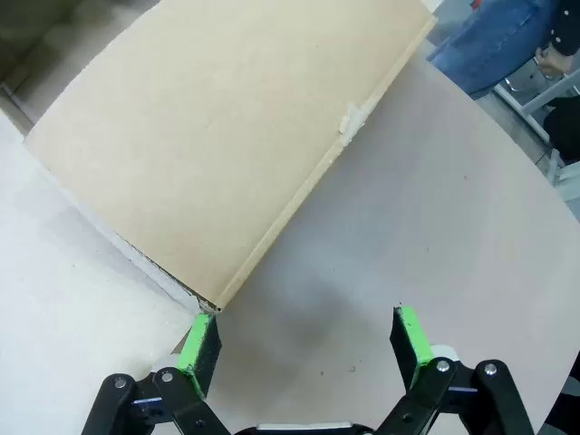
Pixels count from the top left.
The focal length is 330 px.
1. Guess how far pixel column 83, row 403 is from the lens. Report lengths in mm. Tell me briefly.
The camera is separated from pixel column 83, row 403 by 118 mm.
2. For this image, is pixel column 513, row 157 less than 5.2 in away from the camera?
no
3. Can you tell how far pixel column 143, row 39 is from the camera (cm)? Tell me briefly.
Pixel column 143, row 39 is at a depth of 13.5 cm.
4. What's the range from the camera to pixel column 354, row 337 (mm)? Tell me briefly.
In camera coordinates, pixel column 354, row 337 has a depth of 263 mm.
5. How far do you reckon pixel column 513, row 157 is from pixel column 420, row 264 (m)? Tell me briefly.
Going straight from pixel column 513, row 157 to pixel column 420, row 264 covers 0.186 m.
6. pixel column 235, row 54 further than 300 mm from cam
no
